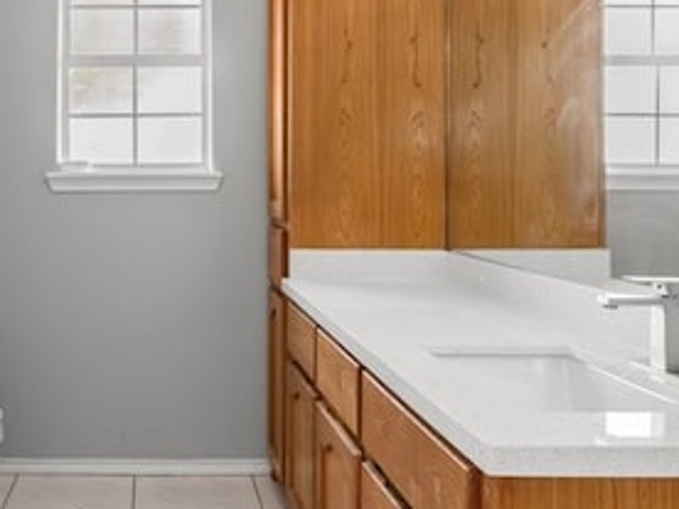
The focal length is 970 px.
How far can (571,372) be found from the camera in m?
2.12

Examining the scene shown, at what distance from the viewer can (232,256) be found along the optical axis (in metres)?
3.82

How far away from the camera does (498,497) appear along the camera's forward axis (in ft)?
4.42

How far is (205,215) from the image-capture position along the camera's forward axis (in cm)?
379

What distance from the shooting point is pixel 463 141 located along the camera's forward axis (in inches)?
126

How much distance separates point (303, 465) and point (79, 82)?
5.98ft

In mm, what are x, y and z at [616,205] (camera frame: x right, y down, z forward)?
(595, -111, 2281)

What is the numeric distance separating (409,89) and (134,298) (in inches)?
52.5

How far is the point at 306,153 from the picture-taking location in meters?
3.27

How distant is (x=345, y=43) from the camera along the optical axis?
328 centimetres

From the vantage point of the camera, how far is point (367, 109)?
3.32m

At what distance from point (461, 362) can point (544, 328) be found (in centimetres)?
49

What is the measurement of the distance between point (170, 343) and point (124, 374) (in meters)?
0.22

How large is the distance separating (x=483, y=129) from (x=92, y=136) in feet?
5.26

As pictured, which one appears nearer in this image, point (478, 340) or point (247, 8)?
point (478, 340)

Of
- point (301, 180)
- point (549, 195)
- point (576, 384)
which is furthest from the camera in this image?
point (301, 180)

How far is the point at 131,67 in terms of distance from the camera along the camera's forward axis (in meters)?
3.82

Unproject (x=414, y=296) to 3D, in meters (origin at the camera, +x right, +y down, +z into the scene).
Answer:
(0.21, 0.12, 2.98)

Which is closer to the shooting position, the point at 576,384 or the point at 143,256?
the point at 576,384

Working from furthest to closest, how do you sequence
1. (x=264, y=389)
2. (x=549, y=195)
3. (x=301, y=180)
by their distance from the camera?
(x=264, y=389) > (x=301, y=180) > (x=549, y=195)

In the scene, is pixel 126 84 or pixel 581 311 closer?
pixel 581 311

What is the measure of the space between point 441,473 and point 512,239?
1431mm

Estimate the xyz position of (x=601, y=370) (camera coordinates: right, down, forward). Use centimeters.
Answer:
(49, 22, 200)
